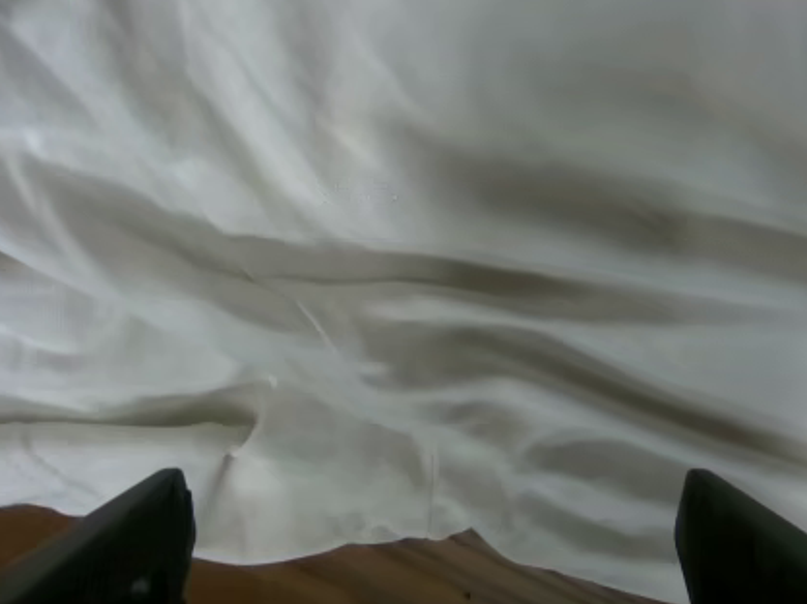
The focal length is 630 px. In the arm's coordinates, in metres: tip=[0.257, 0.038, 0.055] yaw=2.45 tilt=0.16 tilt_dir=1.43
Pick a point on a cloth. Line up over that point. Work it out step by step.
Cloth: pixel (432, 229)
Spot straight below the gripper: (415, 259)
Offset right in the picture ≈ 0.004 m
Offset up in the picture ≈ 0.008 m
Picture right, in the arm's axes = (cos(yaw), sin(yaw)) = (cos(2.45), sin(2.45)) = (-0.770, 0.638)
Picture up, in the arm's axes = (-sin(yaw), cos(yaw)) = (-0.638, -0.770)
Move = offset right · picture right + offset up · picture up = 0.004 · (-0.770, 0.638) + 0.008 · (-0.638, -0.770) = (-0.008, -0.004) m
New position = tip + move = (0.257, 0.038) + (-0.008, -0.004) = (0.249, 0.034) m
Length of the move = √((-0.008)² + (-0.004)²) = 0.009 m
Lined up already (within 0.02 m)? 0.009 < 0.02, so yes
